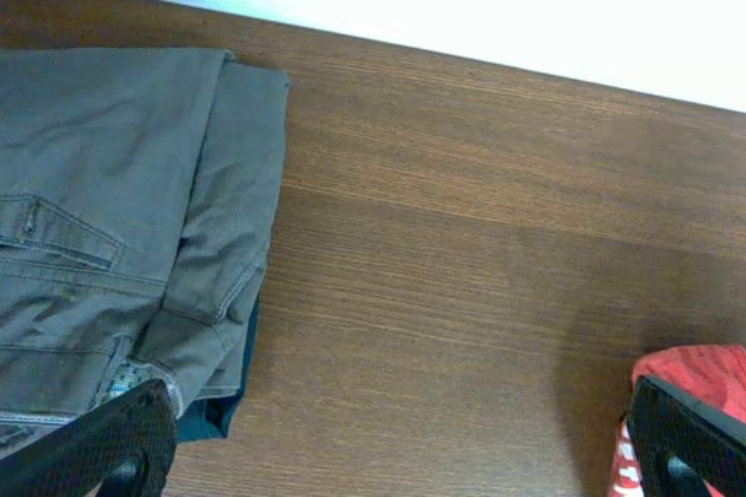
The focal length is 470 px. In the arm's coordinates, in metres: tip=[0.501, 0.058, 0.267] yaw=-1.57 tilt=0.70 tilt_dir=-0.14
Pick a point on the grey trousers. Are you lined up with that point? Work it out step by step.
Grey trousers: at (112, 147)
Spot straight below the gripper: (359, 363)
Error right in the image ≈ -0.165 m
Error up in the image ≈ 0.134 m
Image right, in the arm's axes = (cos(yaw), sin(yaw)) = (cos(-1.57), sin(-1.57)) = (0.001, -1.000)
Image up, in the arm's axes = (-sin(yaw), cos(yaw)) = (1.000, 0.001)
Move = error right × image right + error up × image up = -0.165 × (0.001, -1.000) + 0.134 × (1.000, 0.001) = (0.134, 0.165) m
Goal = tip + move = (0.501, 0.058) + (0.134, 0.165) = (0.635, 0.223) m
Distance to move = √(0.134² + 0.165²) = 0.213 m
Lined up (within 0.02 m)? 0.213 ≥ 0.02, so no
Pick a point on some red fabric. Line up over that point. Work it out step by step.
Red fabric: at (730, 380)
Spot straight below the gripper: (359, 363)
Error right in the image ≈ 0.260 m
Error up in the image ≈ -0.008 m
Image right, in the arm's axes = (cos(yaw), sin(yaw)) = (cos(-1.57), sin(-1.57)) = (0.001, -1.000)
Image up, in the arm's axes = (-sin(yaw), cos(yaw)) = (1.000, 0.001)
Move = error right × image right + error up × image up = 0.260 × (0.001, -1.000) + (-0.008) × (1.000, 0.001) = (-0.008, -0.260) m
Goal = tip + move = (0.501, 0.058) + (-0.008, -0.260) = (0.493, -0.202) m
Distance to move = √((-0.008)² + (-0.260)²) = 0.260 m
Lined up before moving (within 0.02 m)? 0.260 ≥ 0.02, so no
